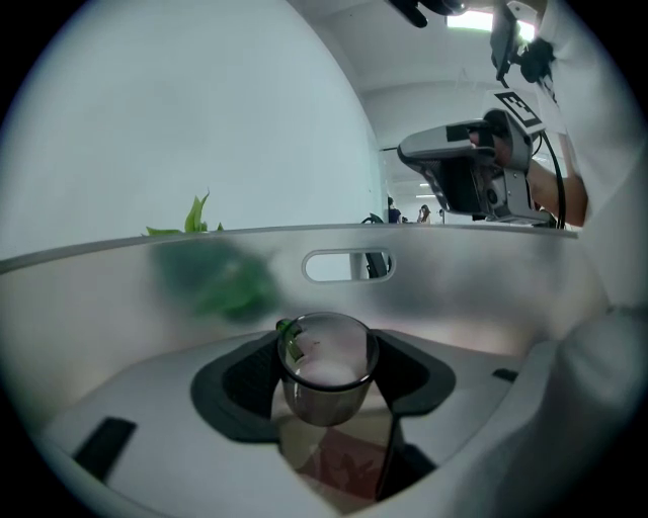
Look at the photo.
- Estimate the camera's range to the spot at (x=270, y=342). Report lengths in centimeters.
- 7.2 cm.
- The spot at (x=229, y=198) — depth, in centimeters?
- 29.9 cm.
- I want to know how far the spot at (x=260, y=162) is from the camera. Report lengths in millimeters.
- 360 mm.
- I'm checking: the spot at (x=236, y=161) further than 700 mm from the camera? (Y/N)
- N.
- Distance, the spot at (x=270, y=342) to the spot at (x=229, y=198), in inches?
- 13.6 in.
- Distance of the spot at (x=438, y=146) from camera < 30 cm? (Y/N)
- Y.
